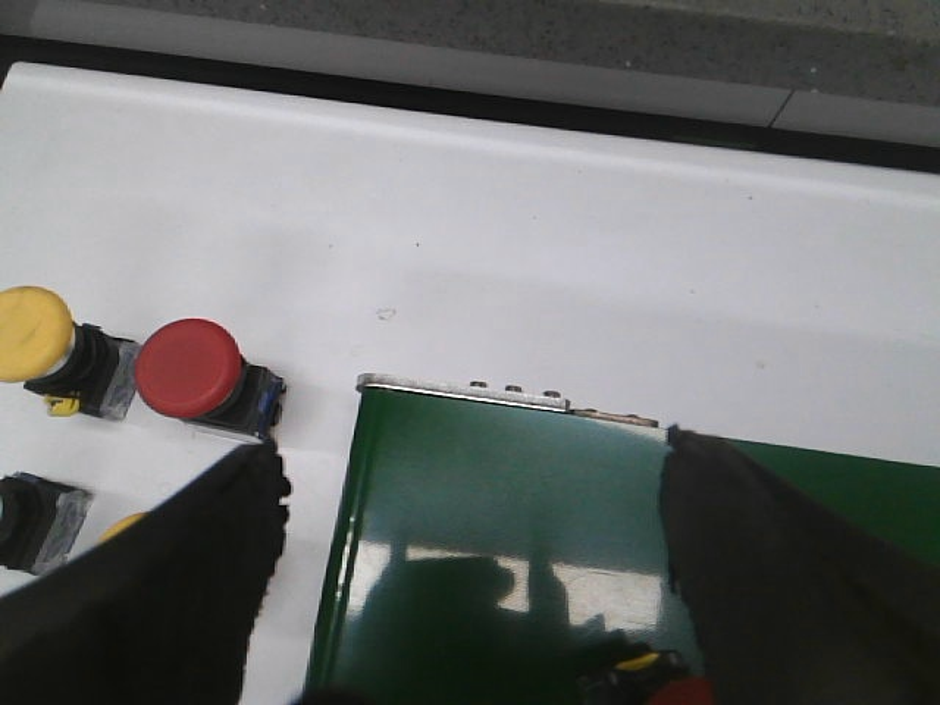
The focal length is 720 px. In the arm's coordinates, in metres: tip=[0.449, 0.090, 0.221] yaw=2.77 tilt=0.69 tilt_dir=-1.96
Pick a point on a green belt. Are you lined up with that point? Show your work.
Green belt: pixel (500, 501)
Spot straight below the gripper: (450, 554)
Offset right in the image ~ 0.017 m
Offset up in the image ~ 0.019 m
Image right, in the arm's axes = (cos(yaw), sin(yaw)) = (cos(2.77), sin(2.77)) = (-0.932, 0.363)
Image up, in the arm's axes = (-sin(yaw), cos(yaw)) = (-0.363, -0.932)
Move = offset right * image right + offset up * image up = 0.017 * (-0.932, 0.363) + 0.019 * (-0.363, -0.932) = (-0.023, -0.012) m
Goal = tip + move = (0.449, 0.090) + (-0.023, -0.012) = (0.426, 0.078) m
Length of the move = sqrt((-0.023)**2 + (-0.012)**2) = 0.026 m
Lined up (within 0.02 m)? 0.026 >= 0.02, so no
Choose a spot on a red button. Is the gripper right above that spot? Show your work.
Red button: pixel (188, 369)
Spot straight below the gripper: (450, 554)
Offset right in the image ~ -0.096 m
Offset up in the image ~ 0.062 m
Image right, in the arm's axes = (cos(yaw), sin(yaw)) = (cos(2.77), sin(2.77)) = (-0.932, 0.363)
Image up, in the arm's axes = (-sin(yaw), cos(yaw)) = (-0.363, -0.932)
Move = offset right * image right + offset up * image up = -0.096 * (-0.932, 0.363) + 0.062 * (-0.363, -0.932) = (0.067, -0.093) m
Goal = tip + move = (0.449, 0.090) + (0.067, -0.093) = (0.516, -0.003) m
Length of the move = sqrt(0.067**2 + (-0.093)**2) = 0.115 m
Lined up (within 0.02 m)? 0.115 >= 0.02, so no
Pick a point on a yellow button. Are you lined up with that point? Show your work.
Yellow button: pixel (33, 331)
Spot straight below the gripper: (450, 554)
Offset right in the image ~ -0.155 m
Offset up in the image ~ 0.076 m
Image right, in the arm's axes = (cos(yaw), sin(yaw)) = (cos(2.77), sin(2.77)) = (-0.932, 0.363)
Image up, in the arm's axes = (-sin(yaw), cos(yaw)) = (-0.363, -0.932)
Move = offset right * image right + offset up * image up = -0.155 * (-0.932, 0.363) + 0.076 * (-0.363, -0.932) = (0.117, -0.127) m
Goal = tip + move = (0.449, 0.090) + (0.117, -0.127) = (0.566, -0.037) m
Length of the move = sqrt(0.117**2 + (-0.127)**2) = 0.173 m
Lined up (within 0.02 m)? 0.173 >= 0.02, so no
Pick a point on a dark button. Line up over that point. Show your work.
Dark button: pixel (22, 514)
Spot straight below the gripper: (450, 554)
Offset right in the image ~ -0.163 m
Offset up in the image ~ 0.013 m
Image right, in the arm's axes = (cos(yaw), sin(yaw)) = (cos(2.77), sin(2.77)) = (-0.932, 0.363)
Image up, in the arm's axes = (-sin(yaw), cos(yaw)) = (-0.363, -0.932)
Move = offset right * image right + offset up * image up = -0.163 * (-0.932, 0.363) + 0.013 * (-0.363, -0.932) = (0.147, -0.071) m
Goal = tip + move = (0.449, 0.090) + (0.147, -0.071) = (0.596, 0.019) m
Length of the move = sqrt(0.147**2 + (-0.071)**2) = 0.163 m
Lined up before moving (within 0.02 m)? 0.163 >= 0.02, so no
